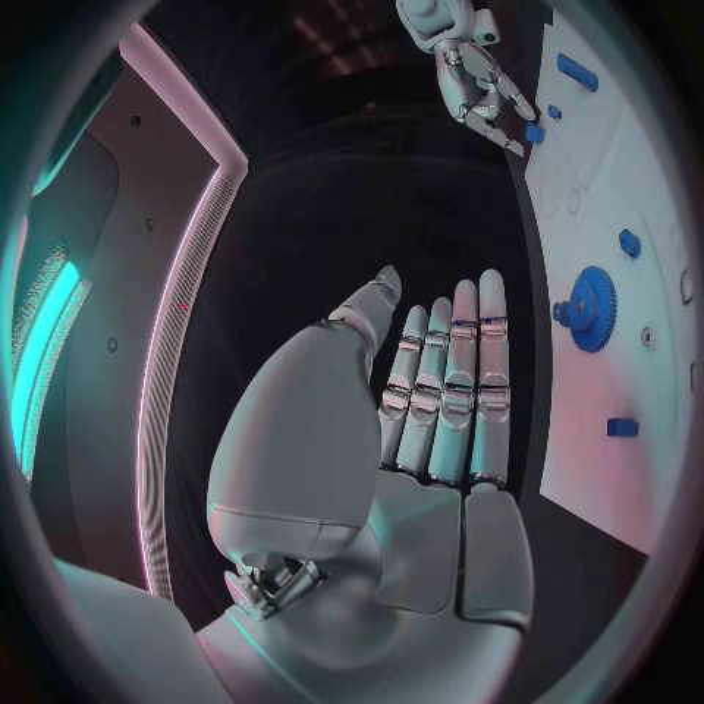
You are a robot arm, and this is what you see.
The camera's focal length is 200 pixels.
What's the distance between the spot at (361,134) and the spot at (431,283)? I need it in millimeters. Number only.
709

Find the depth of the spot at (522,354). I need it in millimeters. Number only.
434

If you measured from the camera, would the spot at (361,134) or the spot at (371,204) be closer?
spot at (371,204)

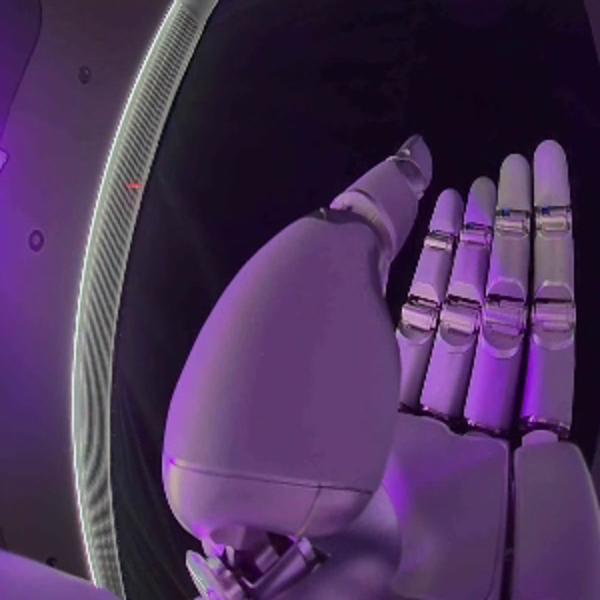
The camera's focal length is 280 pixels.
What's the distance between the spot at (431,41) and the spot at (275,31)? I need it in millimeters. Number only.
522

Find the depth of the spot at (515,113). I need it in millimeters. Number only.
317

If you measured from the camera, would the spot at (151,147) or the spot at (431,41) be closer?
spot at (431,41)

